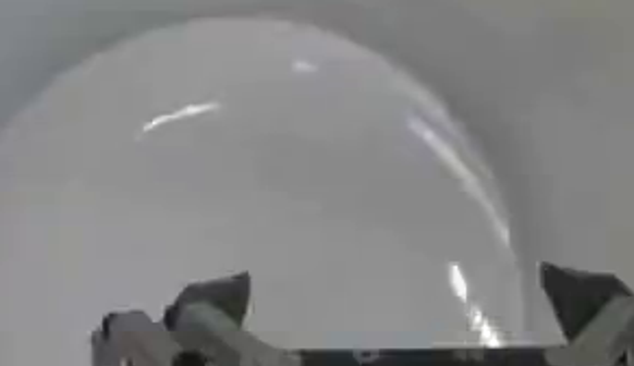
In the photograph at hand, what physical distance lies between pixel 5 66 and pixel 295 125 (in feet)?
0.509

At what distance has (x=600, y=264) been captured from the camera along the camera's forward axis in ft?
1.466

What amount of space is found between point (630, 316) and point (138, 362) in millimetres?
97

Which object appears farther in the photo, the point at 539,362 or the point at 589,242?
the point at 589,242

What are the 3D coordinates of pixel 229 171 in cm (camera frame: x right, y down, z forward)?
(-4.7, -0.7, 39.6)

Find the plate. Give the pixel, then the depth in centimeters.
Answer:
(210, 205), 39.5 centimeters

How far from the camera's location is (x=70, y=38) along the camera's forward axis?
38.5cm

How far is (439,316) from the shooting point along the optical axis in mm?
417

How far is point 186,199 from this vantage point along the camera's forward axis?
39.2 centimetres

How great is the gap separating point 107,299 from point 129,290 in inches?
0.45

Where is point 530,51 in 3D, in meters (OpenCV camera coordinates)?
(0.135, -0.083, 0.436)

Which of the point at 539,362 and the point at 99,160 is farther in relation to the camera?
the point at 99,160

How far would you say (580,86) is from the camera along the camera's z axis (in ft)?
1.452

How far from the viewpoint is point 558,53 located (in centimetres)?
43.9

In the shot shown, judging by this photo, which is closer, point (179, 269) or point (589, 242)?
point (179, 269)

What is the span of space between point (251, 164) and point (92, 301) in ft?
0.355

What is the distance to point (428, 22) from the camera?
42.3cm

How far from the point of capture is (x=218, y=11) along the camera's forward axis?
1.309ft
